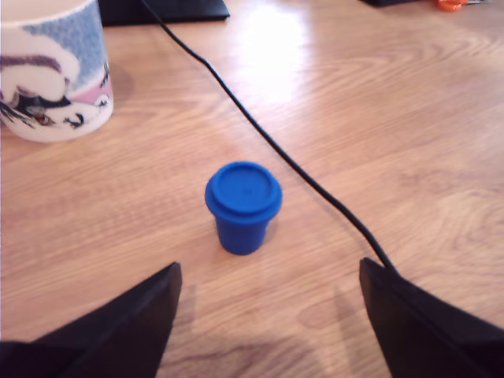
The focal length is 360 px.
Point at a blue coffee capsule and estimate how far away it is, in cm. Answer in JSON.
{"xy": [243, 204], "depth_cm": 15.6}
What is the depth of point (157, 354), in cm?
11.0
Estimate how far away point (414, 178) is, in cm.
23.8
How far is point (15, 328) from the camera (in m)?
0.153
